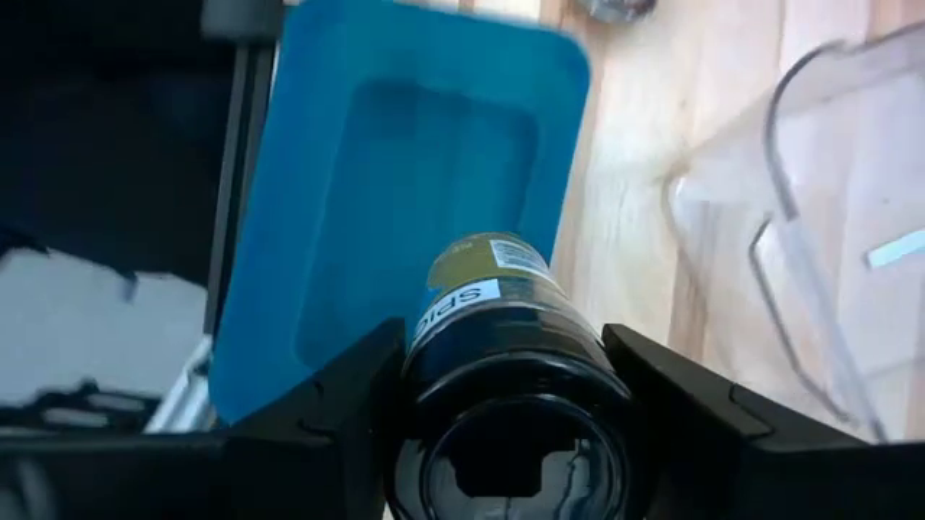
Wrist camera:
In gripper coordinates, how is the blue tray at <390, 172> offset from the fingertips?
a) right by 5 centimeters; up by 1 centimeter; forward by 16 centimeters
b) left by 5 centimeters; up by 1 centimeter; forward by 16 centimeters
b)
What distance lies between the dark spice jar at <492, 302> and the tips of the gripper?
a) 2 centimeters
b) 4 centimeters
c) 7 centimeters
a)
